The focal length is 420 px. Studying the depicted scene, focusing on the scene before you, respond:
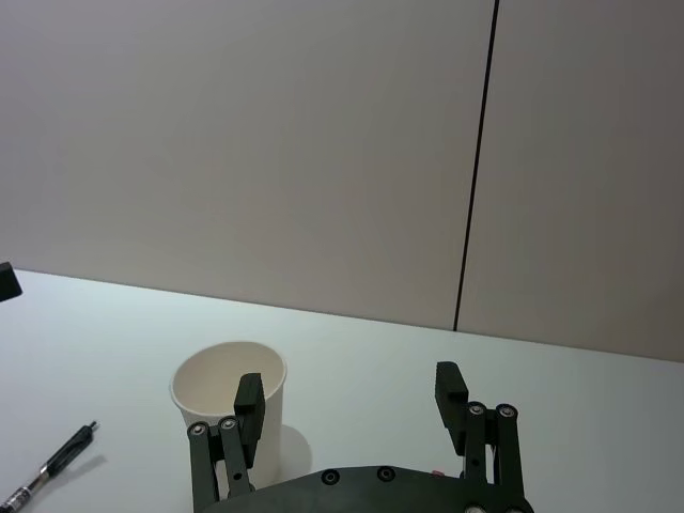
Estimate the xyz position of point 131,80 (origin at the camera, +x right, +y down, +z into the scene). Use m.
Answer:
(-0.265, -0.226, 0.535)

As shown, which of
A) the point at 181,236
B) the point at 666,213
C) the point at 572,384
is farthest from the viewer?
the point at 181,236

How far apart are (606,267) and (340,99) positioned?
36.8 cm

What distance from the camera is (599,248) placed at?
48.4cm

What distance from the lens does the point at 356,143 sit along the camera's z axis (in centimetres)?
50.0

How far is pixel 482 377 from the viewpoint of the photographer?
19.76 inches

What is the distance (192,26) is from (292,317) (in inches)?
15.41

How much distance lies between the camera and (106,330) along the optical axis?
1.925 feet

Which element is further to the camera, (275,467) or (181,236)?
(181,236)

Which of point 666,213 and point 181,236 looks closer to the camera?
point 666,213

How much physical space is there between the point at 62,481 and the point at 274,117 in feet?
1.424

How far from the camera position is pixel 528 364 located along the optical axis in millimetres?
519

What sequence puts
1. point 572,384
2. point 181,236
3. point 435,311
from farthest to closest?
point 181,236
point 435,311
point 572,384

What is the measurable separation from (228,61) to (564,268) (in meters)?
0.472

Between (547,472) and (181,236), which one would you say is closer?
(547,472)

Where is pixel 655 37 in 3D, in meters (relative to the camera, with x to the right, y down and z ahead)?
(0.289, -0.201, 0.382)

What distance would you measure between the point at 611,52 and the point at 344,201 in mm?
314

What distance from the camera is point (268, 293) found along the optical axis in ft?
2.094

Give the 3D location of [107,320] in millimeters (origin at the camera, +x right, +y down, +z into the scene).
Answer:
(-337, 92, 608)

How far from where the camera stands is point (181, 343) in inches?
21.95

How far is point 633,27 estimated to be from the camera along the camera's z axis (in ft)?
1.256

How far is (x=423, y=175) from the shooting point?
49.7cm

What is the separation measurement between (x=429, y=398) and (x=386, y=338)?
11.3 centimetres
